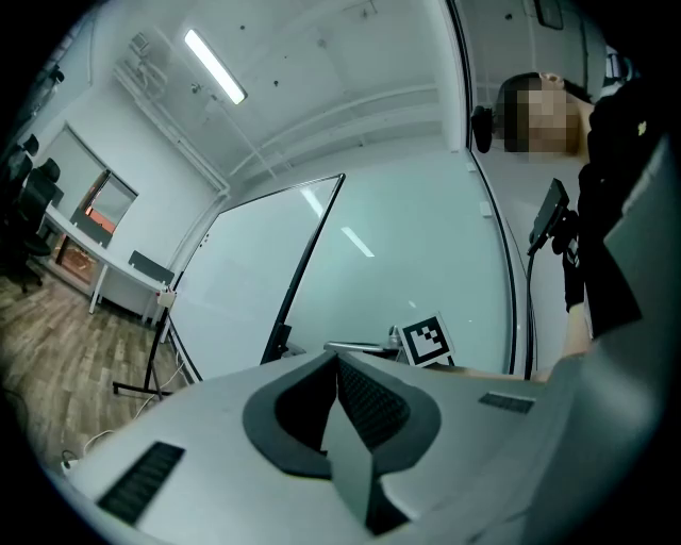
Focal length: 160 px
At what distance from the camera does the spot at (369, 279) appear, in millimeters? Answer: 669 mm
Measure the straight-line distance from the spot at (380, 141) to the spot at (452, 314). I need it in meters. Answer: 2.312 m
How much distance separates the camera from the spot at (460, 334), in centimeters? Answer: 41.1 cm
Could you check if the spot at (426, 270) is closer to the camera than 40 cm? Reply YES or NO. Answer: NO
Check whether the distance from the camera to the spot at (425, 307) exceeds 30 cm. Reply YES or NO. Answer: YES
